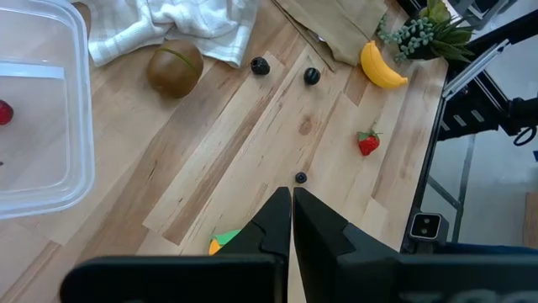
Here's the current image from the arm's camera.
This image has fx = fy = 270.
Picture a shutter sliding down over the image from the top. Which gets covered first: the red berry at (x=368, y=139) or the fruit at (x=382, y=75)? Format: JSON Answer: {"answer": "the fruit"}
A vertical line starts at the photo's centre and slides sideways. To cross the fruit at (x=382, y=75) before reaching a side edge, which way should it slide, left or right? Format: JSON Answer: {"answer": "right"}
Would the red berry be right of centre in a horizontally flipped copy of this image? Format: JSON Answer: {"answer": "no"}
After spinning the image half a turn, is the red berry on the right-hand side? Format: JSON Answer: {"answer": "no"}
